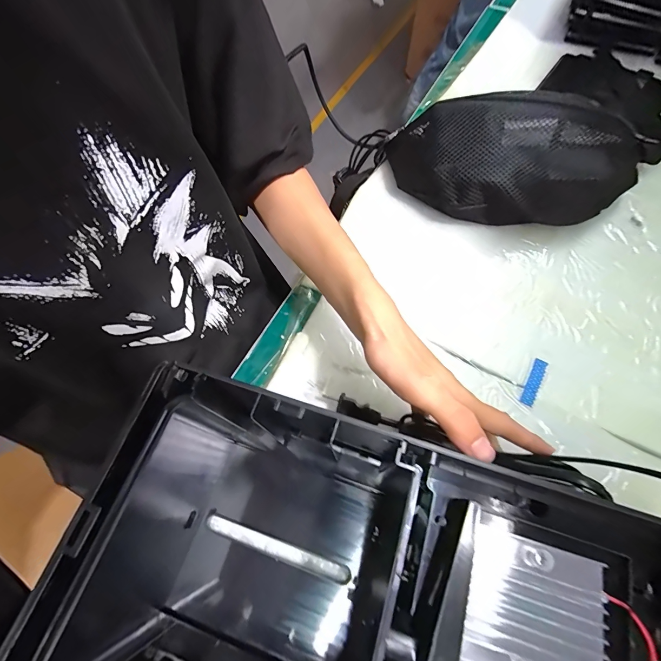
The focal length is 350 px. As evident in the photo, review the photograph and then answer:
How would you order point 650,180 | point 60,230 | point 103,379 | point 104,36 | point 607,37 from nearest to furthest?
1. point 104,36
2. point 60,230
3. point 103,379
4. point 650,180
5. point 607,37

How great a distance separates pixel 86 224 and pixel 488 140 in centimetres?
37.4

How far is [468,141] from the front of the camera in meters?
0.38

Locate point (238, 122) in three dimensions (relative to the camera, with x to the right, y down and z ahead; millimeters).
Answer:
(-71, -161, 270)

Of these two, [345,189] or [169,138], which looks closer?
[169,138]

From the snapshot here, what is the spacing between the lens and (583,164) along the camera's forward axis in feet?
1.20

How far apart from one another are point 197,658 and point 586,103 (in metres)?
0.60

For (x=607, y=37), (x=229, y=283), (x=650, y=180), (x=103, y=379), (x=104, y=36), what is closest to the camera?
(x=104, y=36)

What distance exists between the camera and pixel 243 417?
313mm

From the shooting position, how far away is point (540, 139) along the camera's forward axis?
1.212 feet

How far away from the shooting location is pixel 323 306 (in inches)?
14.99

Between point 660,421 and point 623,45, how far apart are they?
577 millimetres

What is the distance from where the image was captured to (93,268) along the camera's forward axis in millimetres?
207

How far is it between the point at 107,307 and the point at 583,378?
40.5cm

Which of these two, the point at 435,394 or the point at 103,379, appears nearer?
the point at 435,394

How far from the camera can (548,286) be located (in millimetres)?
371

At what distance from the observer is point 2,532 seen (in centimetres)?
59.2

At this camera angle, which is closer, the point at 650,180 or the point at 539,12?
the point at 650,180

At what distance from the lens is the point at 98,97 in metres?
0.17

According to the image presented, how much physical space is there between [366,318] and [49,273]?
190mm

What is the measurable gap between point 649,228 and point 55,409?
627 millimetres

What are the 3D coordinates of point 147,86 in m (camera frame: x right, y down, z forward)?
(-0.096, -0.128, 0.183)

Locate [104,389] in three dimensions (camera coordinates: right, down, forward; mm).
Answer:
(-194, 50, 300)
